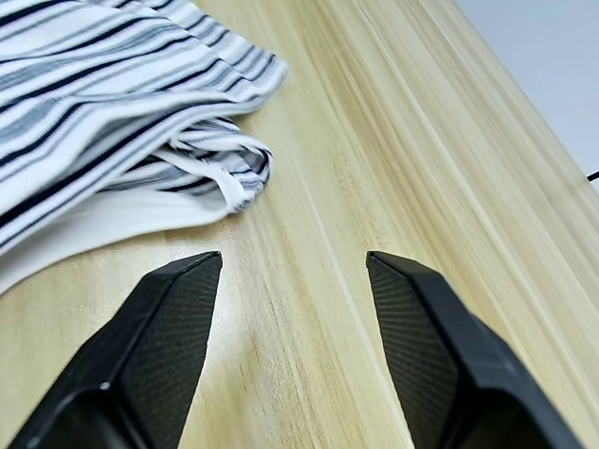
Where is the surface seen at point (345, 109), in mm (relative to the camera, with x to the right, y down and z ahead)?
(42, -103, 264)

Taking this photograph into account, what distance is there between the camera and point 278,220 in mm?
177

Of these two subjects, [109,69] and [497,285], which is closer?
[109,69]

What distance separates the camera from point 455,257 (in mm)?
232

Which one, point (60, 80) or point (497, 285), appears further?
point (497, 285)

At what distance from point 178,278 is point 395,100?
1.049ft

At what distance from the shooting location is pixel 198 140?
16.0 cm

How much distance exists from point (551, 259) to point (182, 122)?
1.284 ft

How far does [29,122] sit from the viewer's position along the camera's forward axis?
12.6 cm

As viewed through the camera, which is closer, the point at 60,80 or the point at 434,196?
the point at 60,80

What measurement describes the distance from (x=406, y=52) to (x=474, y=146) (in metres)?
0.162

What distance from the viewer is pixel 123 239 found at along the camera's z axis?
0.140m

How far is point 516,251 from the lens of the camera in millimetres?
287

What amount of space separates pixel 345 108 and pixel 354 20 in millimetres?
184

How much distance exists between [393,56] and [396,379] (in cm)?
40.5

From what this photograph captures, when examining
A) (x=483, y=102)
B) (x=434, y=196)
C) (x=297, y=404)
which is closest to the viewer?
(x=297, y=404)

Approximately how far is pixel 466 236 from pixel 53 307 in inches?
11.35

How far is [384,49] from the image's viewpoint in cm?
37.4

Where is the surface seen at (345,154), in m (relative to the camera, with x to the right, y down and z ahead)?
(0.037, -0.056, 0.233)

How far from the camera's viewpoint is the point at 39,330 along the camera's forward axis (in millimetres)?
112

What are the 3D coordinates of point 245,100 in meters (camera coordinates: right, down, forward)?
(-0.038, -0.086, 0.206)

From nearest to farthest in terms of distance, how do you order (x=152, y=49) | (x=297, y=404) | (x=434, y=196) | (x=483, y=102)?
(x=297, y=404), (x=152, y=49), (x=434, y=196), (x=483, y=102)

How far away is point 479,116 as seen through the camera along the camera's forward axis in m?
0.434
